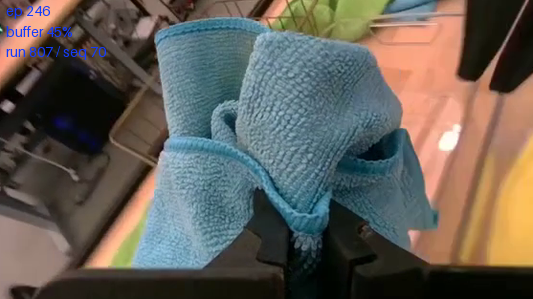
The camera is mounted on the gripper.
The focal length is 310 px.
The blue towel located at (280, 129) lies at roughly 9 cm from the camera.
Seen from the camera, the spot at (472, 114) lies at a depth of 36 cm.
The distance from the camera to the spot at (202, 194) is 10 cm.
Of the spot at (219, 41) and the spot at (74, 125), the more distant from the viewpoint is the spot at (74, 125).
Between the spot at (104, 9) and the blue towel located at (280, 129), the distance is 355 cm.
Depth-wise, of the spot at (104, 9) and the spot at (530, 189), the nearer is the spot at (530, 189).
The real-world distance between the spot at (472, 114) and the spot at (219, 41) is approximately 35 cm.
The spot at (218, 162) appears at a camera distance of 10 cm.
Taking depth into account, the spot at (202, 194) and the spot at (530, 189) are 24 cm apart.
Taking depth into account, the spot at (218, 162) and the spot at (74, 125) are 270 cm apart.
